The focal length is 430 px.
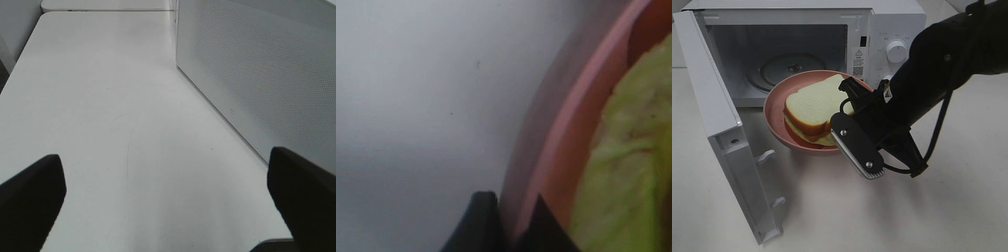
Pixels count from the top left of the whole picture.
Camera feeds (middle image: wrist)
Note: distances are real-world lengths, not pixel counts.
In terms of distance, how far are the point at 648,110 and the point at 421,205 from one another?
146 mm

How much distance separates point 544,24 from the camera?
226 millimetres

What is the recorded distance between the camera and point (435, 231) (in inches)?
9.27

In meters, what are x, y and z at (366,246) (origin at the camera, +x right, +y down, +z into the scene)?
(-0.068, 0.060, 0.221)

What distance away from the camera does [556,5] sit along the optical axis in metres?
0.225

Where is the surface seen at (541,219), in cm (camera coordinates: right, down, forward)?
(0.9, 2.1, 9.9)

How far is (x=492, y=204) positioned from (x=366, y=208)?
0.126 m

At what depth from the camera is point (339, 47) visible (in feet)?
0.613

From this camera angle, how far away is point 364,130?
0.201 m

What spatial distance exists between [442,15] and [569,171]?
0.389 feet

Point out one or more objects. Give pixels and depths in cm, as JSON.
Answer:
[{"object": "green filling", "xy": [633, 170], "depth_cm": 11.4}]

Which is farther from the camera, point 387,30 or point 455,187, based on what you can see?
point 455,187

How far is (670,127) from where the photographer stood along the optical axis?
4.51 inches

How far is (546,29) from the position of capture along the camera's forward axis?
22.7 cm

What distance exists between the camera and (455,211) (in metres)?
0.237

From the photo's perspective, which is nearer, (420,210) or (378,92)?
(378,92)

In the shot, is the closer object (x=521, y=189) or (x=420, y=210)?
(x=521, y=189)

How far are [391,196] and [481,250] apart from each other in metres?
0.142
